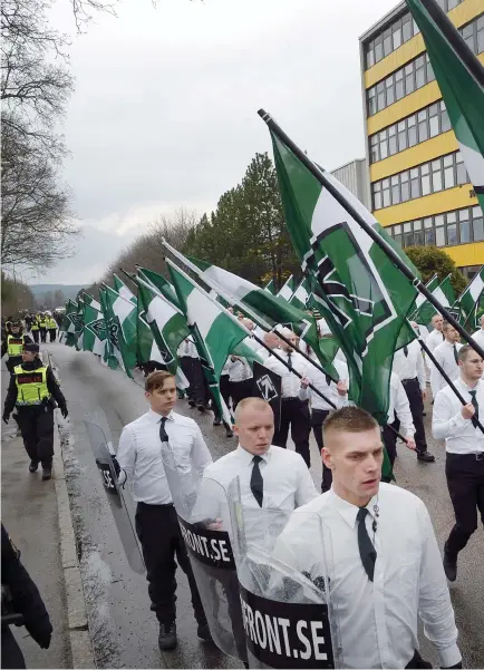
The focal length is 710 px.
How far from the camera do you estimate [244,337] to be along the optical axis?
22.8 feet

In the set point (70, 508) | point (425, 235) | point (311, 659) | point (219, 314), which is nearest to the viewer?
point (311, 659)

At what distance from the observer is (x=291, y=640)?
2371mm

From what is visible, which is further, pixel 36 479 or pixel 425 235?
pixel 425 235

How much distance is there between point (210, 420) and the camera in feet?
48.8

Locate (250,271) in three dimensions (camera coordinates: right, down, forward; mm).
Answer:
(584, -4440, 49281)

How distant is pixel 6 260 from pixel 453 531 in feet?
114

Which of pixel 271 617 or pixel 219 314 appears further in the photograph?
pixel 219 314

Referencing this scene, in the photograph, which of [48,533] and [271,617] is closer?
[271,617]

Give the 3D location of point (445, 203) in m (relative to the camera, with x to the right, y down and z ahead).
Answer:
(11.73, -7.58, 40.66)

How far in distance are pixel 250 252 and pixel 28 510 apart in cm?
4034

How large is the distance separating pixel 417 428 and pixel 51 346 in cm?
3934

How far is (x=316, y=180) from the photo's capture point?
4.71 metres

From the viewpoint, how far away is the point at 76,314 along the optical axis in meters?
27.7

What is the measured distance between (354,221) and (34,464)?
7.41m

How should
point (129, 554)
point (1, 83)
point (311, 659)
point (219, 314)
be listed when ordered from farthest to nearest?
1. point (1, 83)
2. point (219, 314)
3. point (129, 554)
4. point (311, 659)

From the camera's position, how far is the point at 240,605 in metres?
3.06

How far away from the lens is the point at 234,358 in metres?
12.1

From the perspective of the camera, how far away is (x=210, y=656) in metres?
4.89

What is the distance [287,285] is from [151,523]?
1401cm

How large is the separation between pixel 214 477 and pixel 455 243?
128ft

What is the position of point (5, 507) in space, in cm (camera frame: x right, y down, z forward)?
(-291, 212, 866)

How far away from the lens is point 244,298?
263 inches
